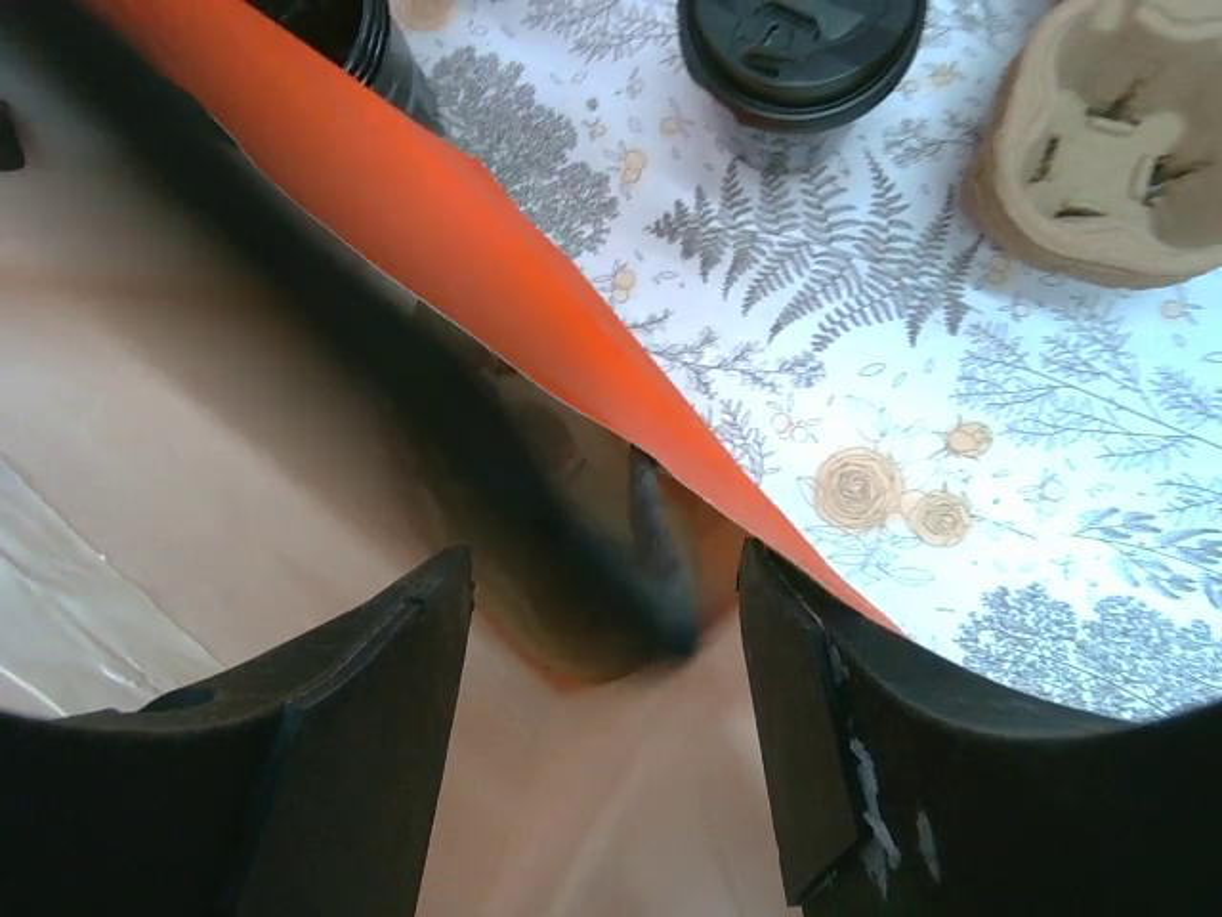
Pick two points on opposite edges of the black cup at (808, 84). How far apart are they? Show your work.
Actual size ≈ 7.1 cm
Opposite edges: (699, 84), (896, 84)
Size in the image = 896 − 699 = 197 px
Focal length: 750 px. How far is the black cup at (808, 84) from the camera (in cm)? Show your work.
Depth = focal length × actual size ÷ size in the image = 750 × 7.1 ÷ 197 = 27.0 cm
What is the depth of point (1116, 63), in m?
0.300
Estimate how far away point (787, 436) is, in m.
0.365
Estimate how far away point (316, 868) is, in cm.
7.4
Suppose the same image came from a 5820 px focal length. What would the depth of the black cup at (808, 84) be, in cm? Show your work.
Depth = focal length × actual size ÷ size in the image = 5820 × 7.1 ÷ 197 = 209.8 cm
